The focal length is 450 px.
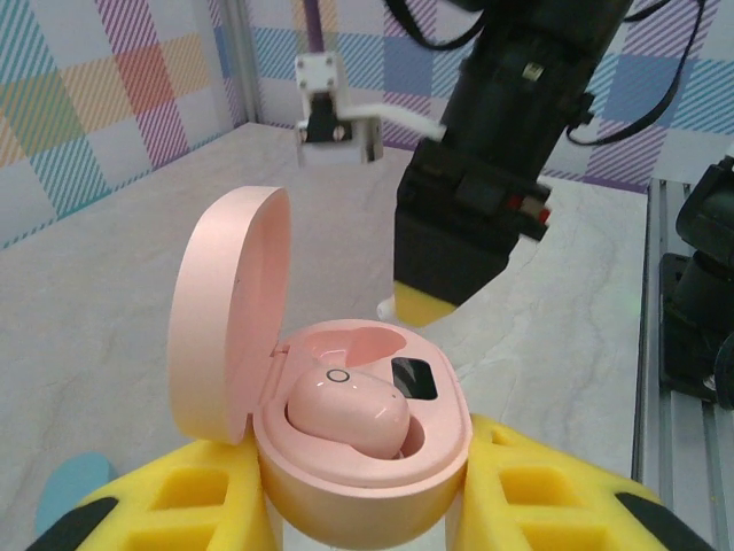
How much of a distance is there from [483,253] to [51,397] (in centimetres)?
37.6

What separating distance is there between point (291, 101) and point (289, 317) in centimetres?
58.7

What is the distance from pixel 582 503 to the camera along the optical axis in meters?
0.060

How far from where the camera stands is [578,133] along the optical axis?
26.59 inches

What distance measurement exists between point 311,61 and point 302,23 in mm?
682

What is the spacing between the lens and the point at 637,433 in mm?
337

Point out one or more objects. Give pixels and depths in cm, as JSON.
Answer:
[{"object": "seated pink earbud", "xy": [344, 416], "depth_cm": 7.1}, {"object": "pink charging case", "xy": [365, 459], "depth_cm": 6.7}]

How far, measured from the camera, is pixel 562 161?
709mm

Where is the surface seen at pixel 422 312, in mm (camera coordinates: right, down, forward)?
(33, 19, 239)

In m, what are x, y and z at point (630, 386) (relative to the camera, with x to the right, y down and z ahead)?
(0.224, 0.091, 0.371)

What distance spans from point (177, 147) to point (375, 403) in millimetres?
835

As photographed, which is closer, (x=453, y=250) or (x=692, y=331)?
(x=453, y=250)

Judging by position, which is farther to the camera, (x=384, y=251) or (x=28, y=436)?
(x=384, y=251)

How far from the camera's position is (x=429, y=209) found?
0.216m

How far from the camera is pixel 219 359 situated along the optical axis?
5.7 cm

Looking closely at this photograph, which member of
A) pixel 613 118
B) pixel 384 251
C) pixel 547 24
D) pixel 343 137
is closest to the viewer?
pixel 547 24

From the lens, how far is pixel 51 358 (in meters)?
0.410

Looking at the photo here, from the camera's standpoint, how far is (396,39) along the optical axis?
0.726 metres
